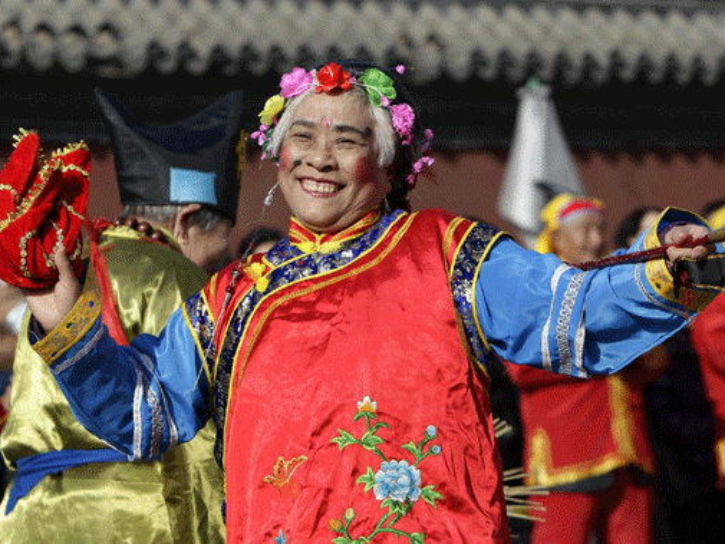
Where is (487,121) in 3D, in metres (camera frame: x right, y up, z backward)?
(0.99, 1.20, -19.82)

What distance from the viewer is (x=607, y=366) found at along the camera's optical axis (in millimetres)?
5073

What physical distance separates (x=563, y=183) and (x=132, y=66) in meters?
3.48

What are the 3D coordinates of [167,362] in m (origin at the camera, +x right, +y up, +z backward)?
(-0.45, -0.21, -5.79)

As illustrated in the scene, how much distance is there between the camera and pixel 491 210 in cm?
1982

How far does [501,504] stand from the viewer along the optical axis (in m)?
5.17

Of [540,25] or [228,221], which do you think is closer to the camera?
[228,221]

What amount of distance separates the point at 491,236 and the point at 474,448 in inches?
19.8

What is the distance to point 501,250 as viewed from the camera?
5318 mm

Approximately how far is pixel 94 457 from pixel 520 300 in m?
2.11

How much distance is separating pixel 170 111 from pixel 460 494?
13.8 metres

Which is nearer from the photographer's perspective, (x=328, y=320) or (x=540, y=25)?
(x=328, y=320)

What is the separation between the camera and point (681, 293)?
15.5 feet

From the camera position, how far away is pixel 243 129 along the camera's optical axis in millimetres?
8701

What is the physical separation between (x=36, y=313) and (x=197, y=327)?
57cm

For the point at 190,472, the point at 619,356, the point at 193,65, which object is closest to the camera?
the point at 619,356

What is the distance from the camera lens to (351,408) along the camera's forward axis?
5117 mm

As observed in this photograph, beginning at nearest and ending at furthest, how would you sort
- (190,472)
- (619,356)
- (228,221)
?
(619,356)
(190,472)
(228,221)

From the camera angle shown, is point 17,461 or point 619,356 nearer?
point 619,356

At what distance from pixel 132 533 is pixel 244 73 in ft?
39.4

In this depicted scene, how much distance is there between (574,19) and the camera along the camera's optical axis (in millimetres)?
21401

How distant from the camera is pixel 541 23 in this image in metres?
20.9

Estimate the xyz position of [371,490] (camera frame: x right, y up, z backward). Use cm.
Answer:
(2, -44, -504)
